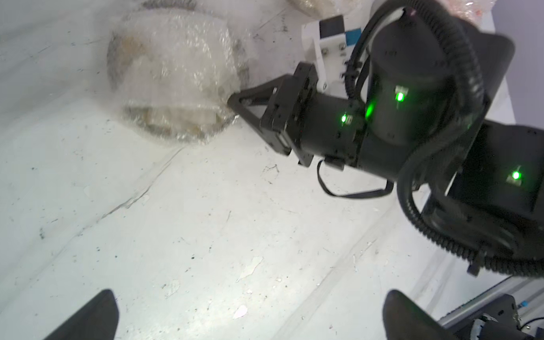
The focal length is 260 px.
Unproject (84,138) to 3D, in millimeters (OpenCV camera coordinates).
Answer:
(-194, -31, 259)

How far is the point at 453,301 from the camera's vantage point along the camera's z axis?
46.2cm

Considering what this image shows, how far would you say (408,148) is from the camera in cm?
18.5

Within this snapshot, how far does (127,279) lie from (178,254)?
2.10 inches

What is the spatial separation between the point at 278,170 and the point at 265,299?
0.484 feet

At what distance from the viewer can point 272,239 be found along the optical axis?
13.21 inches

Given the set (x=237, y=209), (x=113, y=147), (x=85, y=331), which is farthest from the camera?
(x=237, y=209)

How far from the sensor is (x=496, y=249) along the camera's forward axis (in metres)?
0.18

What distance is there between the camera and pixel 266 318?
327 mm

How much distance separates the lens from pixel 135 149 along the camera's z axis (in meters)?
0.28

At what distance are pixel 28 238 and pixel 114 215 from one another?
0.241ft

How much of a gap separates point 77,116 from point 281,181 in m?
0.24

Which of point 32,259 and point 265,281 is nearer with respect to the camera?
point 32,259

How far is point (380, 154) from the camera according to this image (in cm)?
20.3

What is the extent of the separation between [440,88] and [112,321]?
0.604 feet

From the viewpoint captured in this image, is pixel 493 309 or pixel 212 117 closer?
pixel 212 117

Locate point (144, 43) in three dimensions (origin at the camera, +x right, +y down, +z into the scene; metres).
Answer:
(-0.118, -0.109, 0.232)

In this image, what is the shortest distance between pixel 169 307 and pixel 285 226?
0.510ft

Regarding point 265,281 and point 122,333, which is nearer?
point 122,333

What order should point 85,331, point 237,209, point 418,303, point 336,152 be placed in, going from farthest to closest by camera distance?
point 418,303 > point 237,209 > point 336,152 > point 85,331

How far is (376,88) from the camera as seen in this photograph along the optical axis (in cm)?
17.0

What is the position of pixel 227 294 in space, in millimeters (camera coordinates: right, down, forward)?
(-52, 133, 310)

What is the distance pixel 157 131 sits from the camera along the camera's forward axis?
0.27 m
